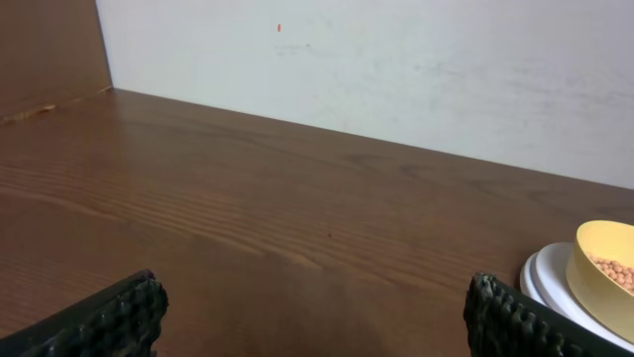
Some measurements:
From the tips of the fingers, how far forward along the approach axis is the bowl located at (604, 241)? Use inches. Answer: 7.1 inches
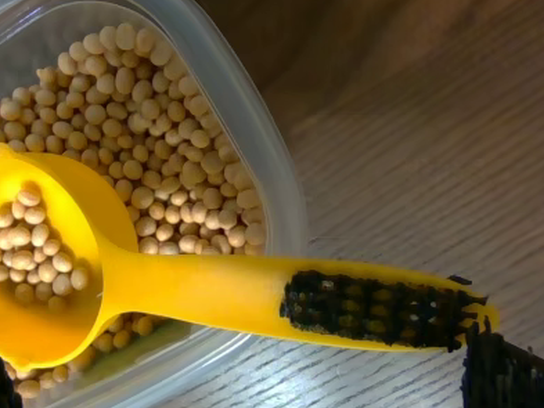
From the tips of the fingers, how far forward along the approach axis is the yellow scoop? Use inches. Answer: 1.1 inches
